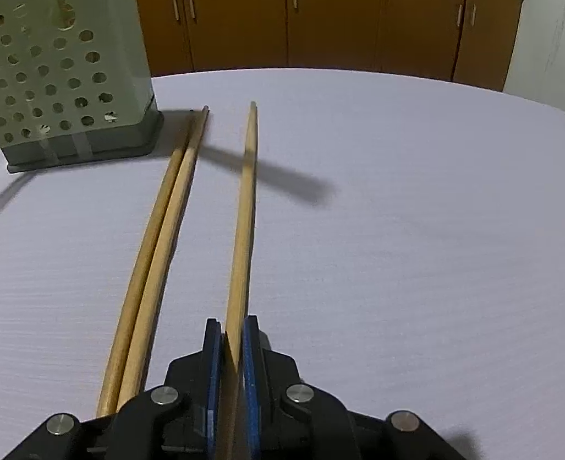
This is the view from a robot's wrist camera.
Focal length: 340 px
Operator: Where in the image do you see the table, and how far from the camera (in millimetres)?
Robot: (x=453, y=244), 168 mm
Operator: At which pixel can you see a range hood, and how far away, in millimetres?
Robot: Not in view
Operator: Is the gap between the camera and the holder smaller than 60 mm? Return a boolean.
Robot: False
Operator: From this vantage point, how far off is the single stick at (x=244, y=216)? (Unit: millimetres) Number only.
Robot: 173
